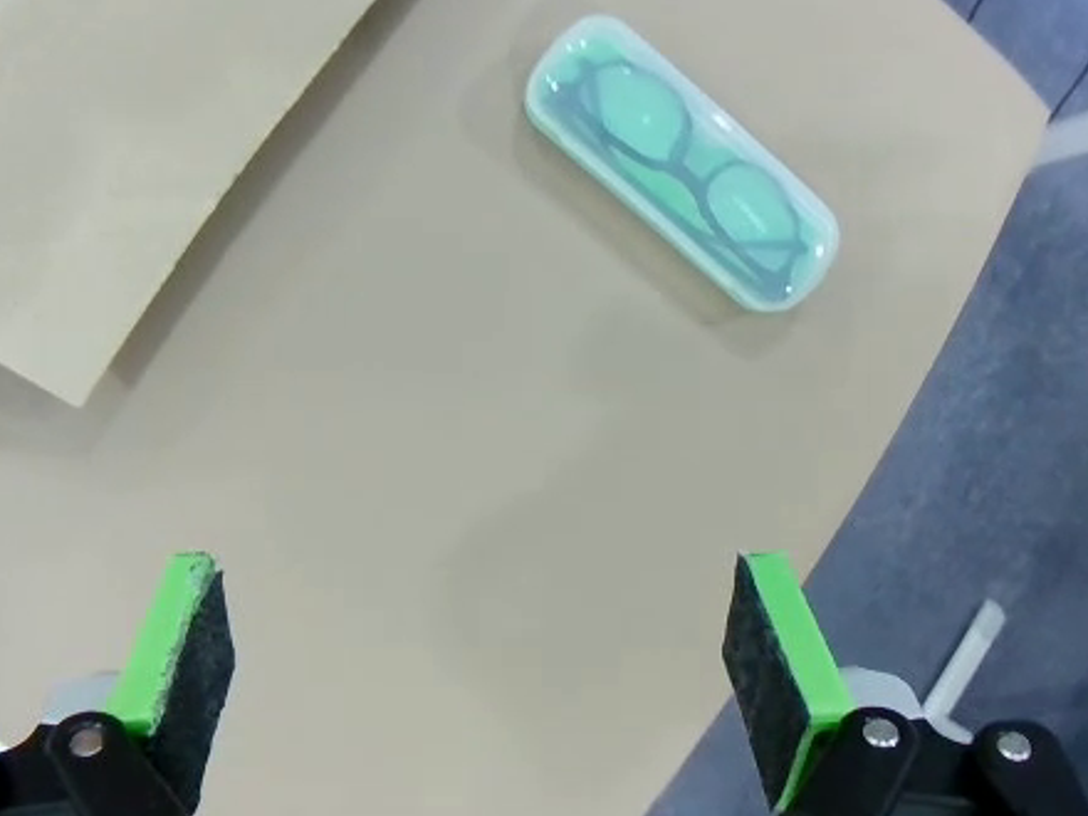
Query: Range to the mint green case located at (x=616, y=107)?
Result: 38.1 centimeters
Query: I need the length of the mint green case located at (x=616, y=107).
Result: 15.9 centimeters
